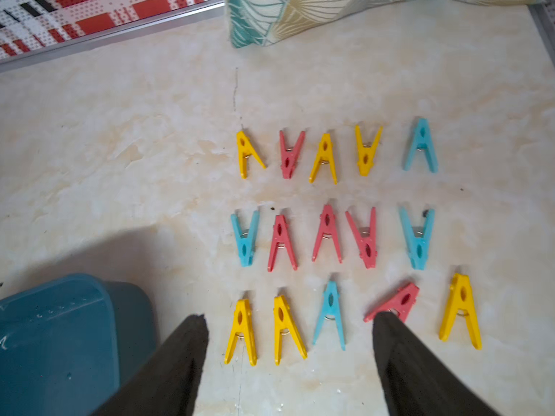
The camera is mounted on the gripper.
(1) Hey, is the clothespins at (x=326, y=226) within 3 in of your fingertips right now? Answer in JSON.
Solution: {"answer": false}
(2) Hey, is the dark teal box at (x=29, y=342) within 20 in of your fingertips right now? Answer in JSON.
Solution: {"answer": true}
